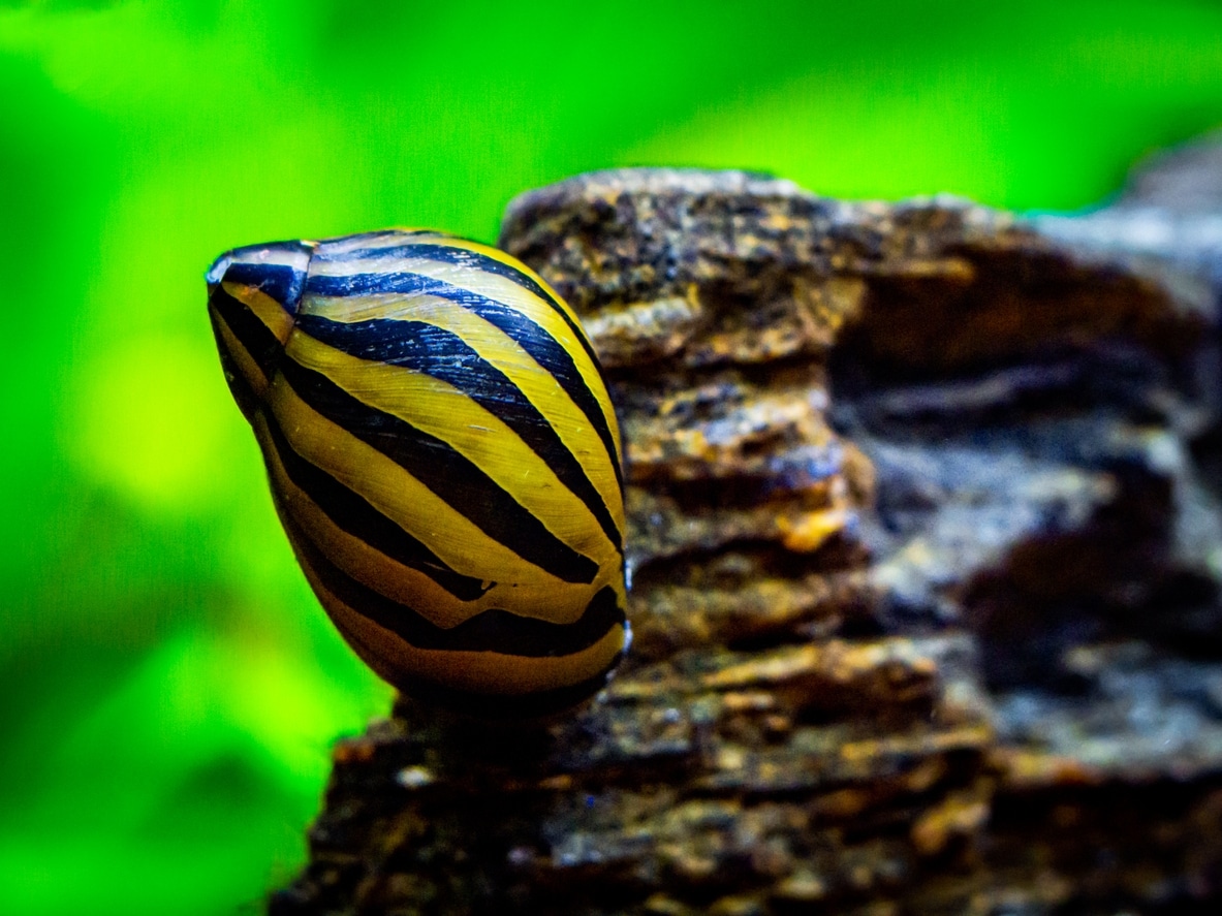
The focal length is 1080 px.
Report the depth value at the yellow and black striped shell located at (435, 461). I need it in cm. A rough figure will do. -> Around 4 cm
